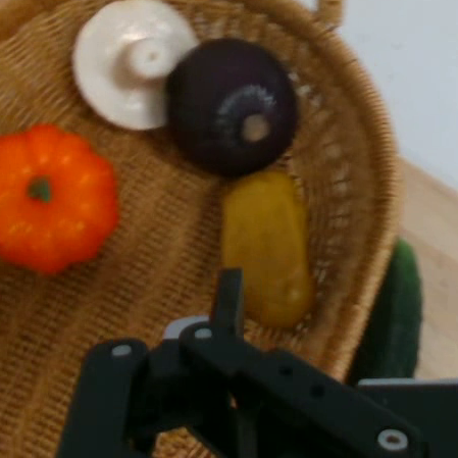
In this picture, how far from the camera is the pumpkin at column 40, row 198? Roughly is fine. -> Its depth is about 329 mm.
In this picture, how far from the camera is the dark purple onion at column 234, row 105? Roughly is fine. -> Its depth is about 339 mm.
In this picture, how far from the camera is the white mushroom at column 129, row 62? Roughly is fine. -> Its depth is about 351 mm.
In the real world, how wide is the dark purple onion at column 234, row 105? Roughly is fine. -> Maybe 78 mm.
